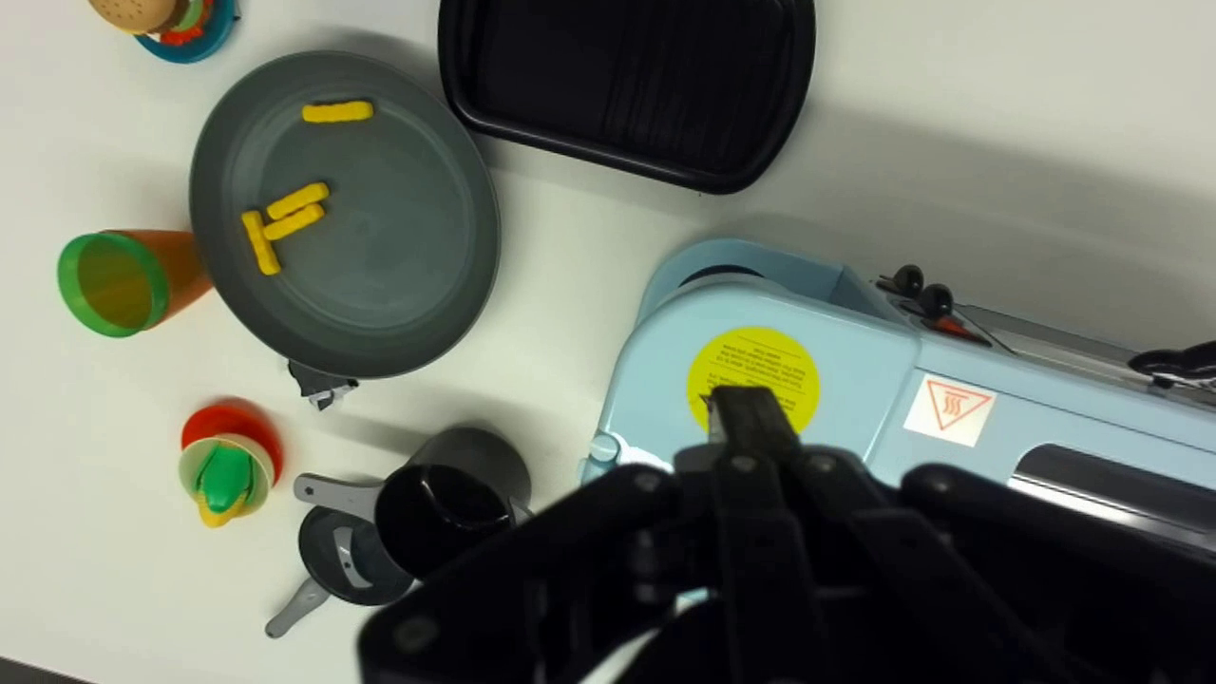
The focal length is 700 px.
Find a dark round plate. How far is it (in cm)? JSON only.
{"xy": [369, 305], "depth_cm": 58.8}
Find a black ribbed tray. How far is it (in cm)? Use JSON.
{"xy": [652, 86], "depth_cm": 49.9}
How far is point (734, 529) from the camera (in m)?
0.100
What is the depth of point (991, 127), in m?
0.482
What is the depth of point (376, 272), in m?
0.579
